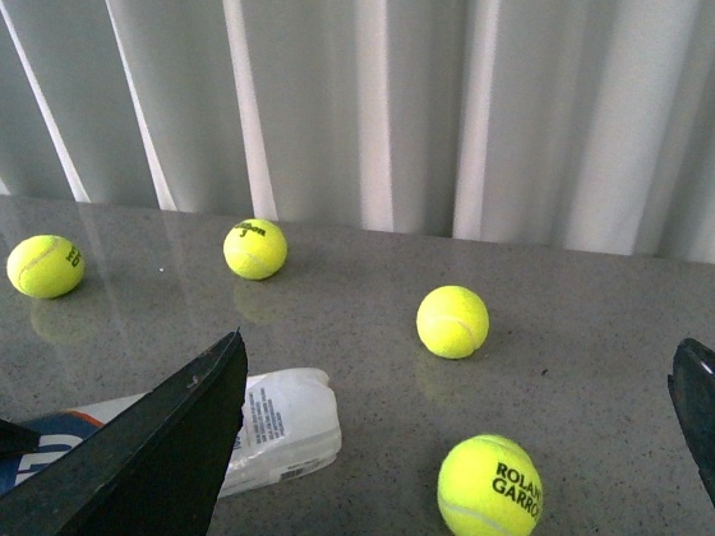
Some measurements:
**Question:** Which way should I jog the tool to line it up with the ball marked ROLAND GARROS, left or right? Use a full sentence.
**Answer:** The ball marked ROLAND GARROS is positioned to the gripper's right.

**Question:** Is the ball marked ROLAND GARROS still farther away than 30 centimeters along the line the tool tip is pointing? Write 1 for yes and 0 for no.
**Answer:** 0

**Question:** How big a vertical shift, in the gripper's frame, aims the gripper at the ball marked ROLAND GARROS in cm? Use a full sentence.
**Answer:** In the gripper's frame, the ball marked ROLAND GARROS's up/down displacement from the approach line is 21.0 centimeters down.

